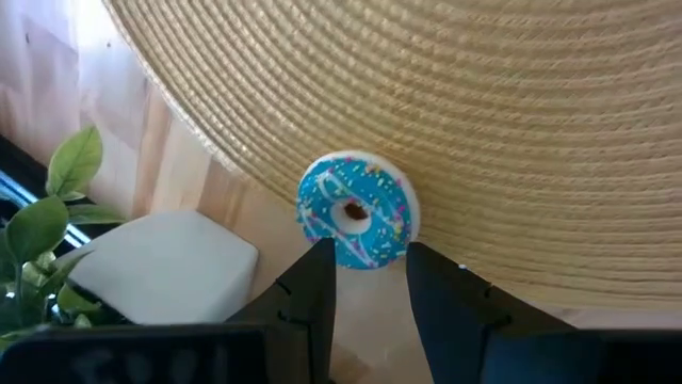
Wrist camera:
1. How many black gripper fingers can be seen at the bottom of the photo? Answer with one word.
Two
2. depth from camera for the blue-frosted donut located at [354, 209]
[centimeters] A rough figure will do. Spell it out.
thirteen centimetres
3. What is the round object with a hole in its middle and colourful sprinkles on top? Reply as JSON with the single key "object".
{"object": "donut"}
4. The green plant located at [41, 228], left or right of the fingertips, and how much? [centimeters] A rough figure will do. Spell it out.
left twelve centimetres
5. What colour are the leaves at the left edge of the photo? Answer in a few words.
Green
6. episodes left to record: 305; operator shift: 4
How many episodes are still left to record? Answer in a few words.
305 episodes
